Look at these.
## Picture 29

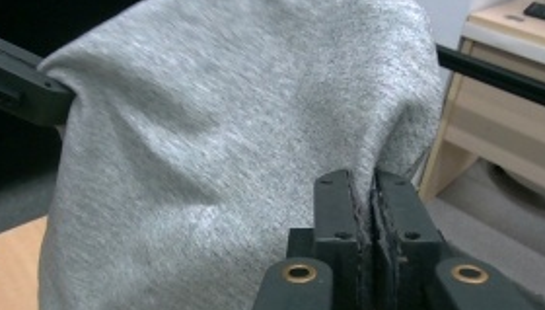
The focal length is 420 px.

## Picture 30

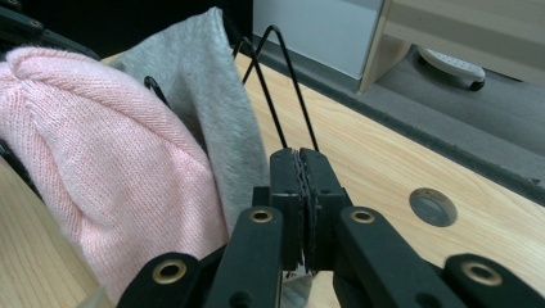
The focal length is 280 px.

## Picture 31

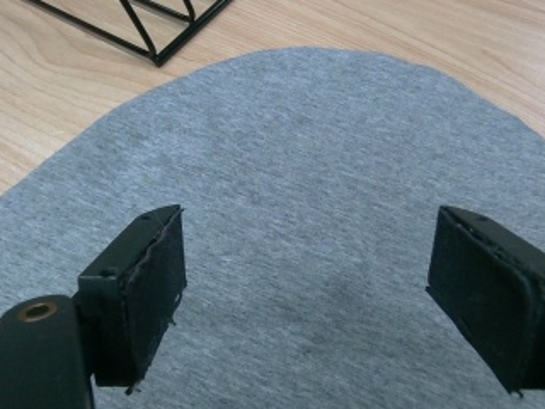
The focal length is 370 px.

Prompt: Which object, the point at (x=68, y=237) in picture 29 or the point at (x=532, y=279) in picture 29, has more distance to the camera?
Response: point at (x=532, y=279) in picture 29

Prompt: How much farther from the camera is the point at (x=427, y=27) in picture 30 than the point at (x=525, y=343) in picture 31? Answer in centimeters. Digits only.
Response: 105.2

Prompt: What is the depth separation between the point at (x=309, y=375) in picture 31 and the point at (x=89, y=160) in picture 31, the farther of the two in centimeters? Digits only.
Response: 3.3

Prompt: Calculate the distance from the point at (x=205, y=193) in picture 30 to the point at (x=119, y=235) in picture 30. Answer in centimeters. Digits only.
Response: 4.0

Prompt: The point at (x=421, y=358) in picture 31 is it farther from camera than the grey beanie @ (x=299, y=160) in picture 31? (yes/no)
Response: No.

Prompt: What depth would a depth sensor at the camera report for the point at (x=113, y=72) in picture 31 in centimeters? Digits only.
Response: 18.5

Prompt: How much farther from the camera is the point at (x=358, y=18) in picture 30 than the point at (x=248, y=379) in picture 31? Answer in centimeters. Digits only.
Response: 113.2

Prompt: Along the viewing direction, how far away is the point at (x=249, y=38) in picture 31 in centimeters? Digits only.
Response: 20.1

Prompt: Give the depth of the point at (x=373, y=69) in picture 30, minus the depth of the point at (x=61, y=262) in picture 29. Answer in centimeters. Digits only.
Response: 120.8

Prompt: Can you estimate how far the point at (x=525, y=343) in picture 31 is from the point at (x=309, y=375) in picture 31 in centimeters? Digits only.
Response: 7.1

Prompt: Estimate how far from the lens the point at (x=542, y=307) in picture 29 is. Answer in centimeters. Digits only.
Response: 119.1

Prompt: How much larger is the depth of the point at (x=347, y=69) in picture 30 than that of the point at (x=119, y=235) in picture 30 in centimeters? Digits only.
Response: 132.3

